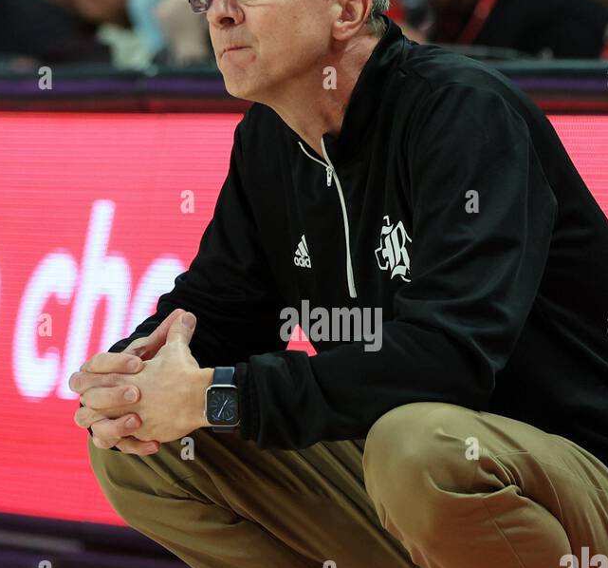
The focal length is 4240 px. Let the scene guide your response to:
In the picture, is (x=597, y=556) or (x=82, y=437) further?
(x=82, y=437)

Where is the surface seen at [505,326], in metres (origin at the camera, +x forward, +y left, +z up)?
(6.19, -0.29, -0.06)

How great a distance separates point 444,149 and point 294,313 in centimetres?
106

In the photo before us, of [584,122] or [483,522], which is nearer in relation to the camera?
[483,522]

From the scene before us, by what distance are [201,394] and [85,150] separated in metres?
4.62

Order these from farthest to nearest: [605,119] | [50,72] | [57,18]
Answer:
[57,18] > [50,72] > [605,119]

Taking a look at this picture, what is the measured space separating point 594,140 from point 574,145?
81mm

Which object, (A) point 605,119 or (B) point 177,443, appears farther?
(A) point 605,119

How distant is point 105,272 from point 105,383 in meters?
4.13

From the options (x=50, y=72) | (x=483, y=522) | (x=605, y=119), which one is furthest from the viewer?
(x=50, y=72)

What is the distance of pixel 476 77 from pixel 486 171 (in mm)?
258

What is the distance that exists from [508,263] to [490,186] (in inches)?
5.3

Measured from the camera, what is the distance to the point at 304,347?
9.81 metres

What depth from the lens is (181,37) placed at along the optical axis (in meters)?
14.7

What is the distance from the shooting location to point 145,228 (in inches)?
415

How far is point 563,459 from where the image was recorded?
251 inches

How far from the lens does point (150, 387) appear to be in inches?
253

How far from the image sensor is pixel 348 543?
6.94m

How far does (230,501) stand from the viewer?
6.96 meters

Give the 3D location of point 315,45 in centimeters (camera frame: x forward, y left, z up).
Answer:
(668, -2, 37)

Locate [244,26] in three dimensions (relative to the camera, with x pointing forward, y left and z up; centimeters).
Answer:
(668, 9, 40)

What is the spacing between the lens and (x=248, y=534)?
22.9ft

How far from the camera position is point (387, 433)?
6.15 metres
